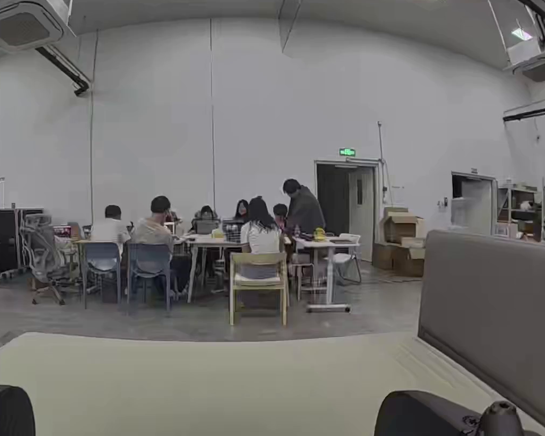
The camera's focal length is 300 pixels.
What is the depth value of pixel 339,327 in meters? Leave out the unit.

2.83

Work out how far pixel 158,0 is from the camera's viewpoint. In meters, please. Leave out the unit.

4.94

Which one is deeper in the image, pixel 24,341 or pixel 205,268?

pixel 205,268

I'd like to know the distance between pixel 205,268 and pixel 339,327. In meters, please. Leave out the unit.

2.40

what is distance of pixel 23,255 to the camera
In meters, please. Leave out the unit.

4.41

